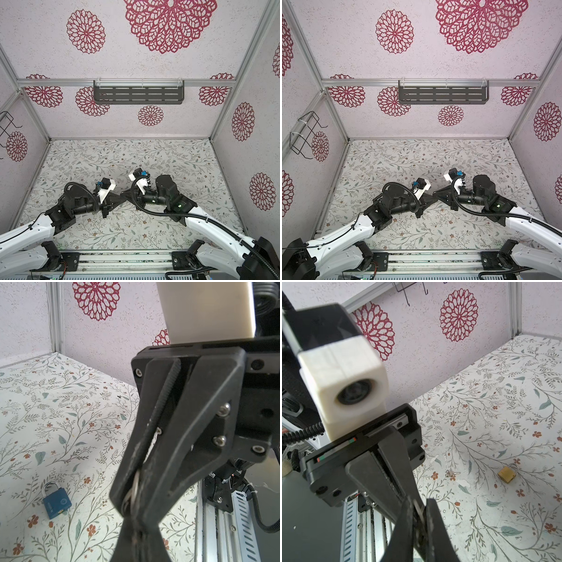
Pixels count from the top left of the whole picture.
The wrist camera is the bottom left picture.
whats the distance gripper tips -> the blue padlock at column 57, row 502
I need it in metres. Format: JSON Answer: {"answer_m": 0.247}
